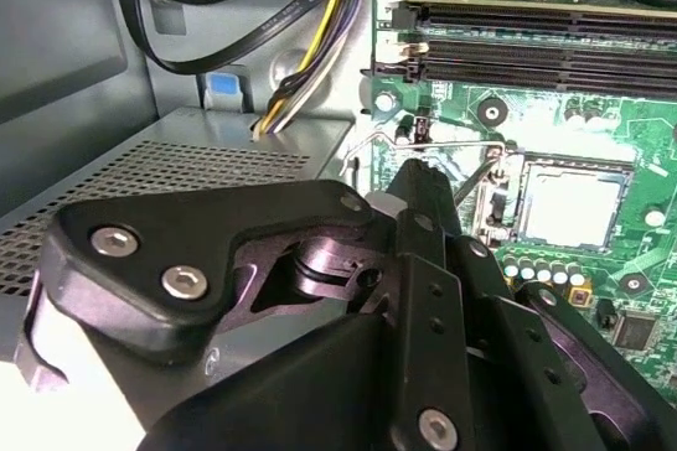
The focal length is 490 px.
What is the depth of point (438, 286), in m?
0.095
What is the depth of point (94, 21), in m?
0.192
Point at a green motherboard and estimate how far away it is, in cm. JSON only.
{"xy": [623, 120], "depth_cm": 19.0}
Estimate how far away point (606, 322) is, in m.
0.233
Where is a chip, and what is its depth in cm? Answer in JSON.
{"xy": [634, 327], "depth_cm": 23.8}
